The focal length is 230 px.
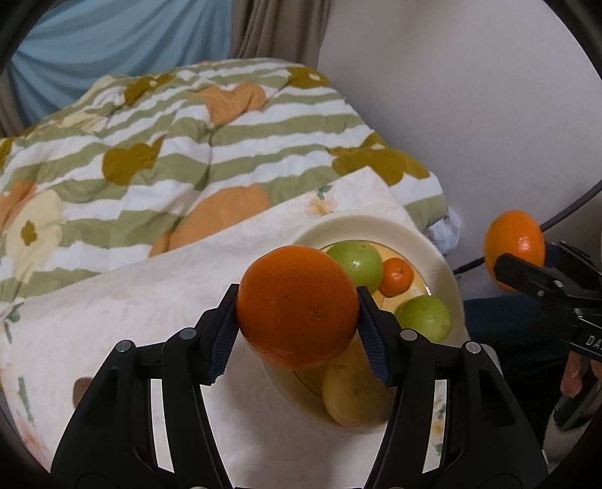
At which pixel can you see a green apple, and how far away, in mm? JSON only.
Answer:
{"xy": [356, 261], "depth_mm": 167}

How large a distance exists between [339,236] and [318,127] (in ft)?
1.605

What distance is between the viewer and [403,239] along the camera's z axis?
0.723 feet

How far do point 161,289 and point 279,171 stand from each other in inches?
13.38

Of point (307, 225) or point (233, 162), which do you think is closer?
point (307, 225)

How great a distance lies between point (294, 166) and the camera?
0.467 meters

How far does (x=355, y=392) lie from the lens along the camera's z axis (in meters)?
0.107

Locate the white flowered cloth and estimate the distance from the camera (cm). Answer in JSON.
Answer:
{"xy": [113, 301], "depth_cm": 16.0}

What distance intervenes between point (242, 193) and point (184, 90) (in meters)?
0.512

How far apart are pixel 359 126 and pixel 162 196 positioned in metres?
0.560

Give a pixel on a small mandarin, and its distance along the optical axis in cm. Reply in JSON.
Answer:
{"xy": [397, 277], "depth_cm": 18.9}

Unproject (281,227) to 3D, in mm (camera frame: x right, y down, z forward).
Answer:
(-18, -4, 242)

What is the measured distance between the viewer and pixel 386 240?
0.741 ft

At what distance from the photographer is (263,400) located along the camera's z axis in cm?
15.0

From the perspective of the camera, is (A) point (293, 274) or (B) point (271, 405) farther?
(B) point (271, 405)

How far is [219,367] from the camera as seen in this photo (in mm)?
70

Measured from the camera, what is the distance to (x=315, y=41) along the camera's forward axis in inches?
33.90

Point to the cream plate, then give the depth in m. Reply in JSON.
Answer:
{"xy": [376, 228], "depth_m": 0.221}

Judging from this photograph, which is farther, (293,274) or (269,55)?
(269,55)

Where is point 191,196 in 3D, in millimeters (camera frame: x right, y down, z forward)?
(-213, -69, 420)

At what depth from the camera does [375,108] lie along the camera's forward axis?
793 millimetres

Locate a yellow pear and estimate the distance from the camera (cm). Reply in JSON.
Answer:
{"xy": [352, 395], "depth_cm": 10.6}
